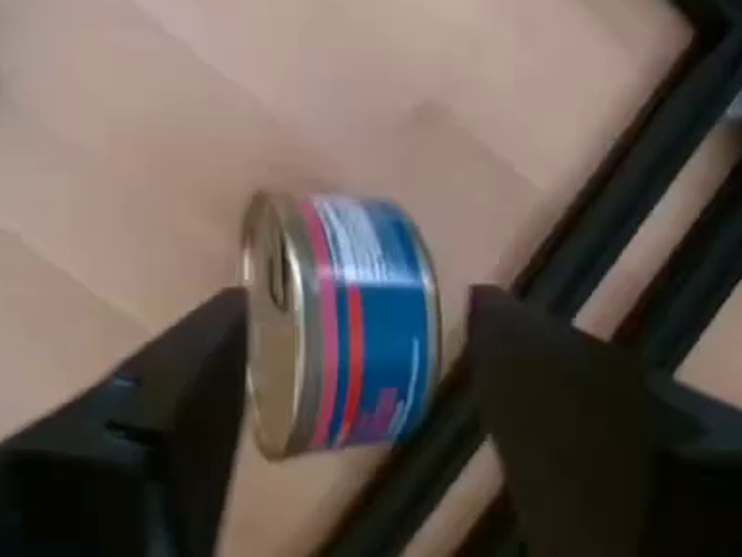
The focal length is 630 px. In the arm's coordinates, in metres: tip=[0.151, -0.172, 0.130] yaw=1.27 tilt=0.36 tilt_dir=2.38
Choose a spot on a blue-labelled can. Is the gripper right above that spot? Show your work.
Blue-labelled can: at (340, 344)
Where the gripper would land: (301, 267)
Gap right in the image ~ 0.009 m
Gap up in the image ~ -0.020 m
Image right, in the arm's axes = (cos(yaw), sin(yaw)) = (cos(1.27), sin(1.27)) = (0.296, 0.955)
Image up, in the arm's axes = (-sin(yaw), cos(yaw)) = (-0.955, 0.296)
Move = gap right * image right + gap up * image up = 0.009 * (0.296, 0.955) + (-0.020) * (-0.955, 0.296) = (0.022, 0.003) m
New position = tip + move = (0.151, -0.172) + (0.022, 0.003) = (0.173, -0.169) m
Distance to move = sqrt(0.022**2 + 0.003**2) = 0.022 m
Lined up (within 0.02 m)? 0.022 >= 0.02, so no
